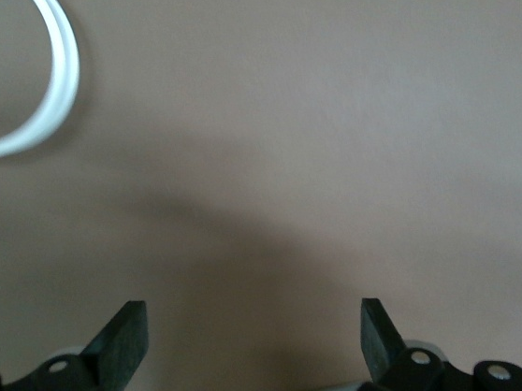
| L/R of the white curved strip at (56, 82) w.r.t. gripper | left |
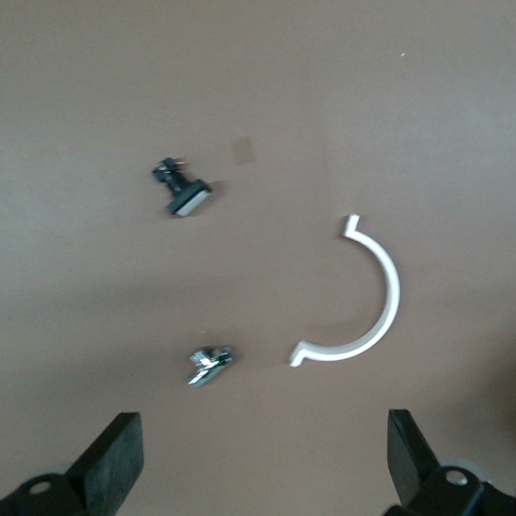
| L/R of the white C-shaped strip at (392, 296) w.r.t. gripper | right |
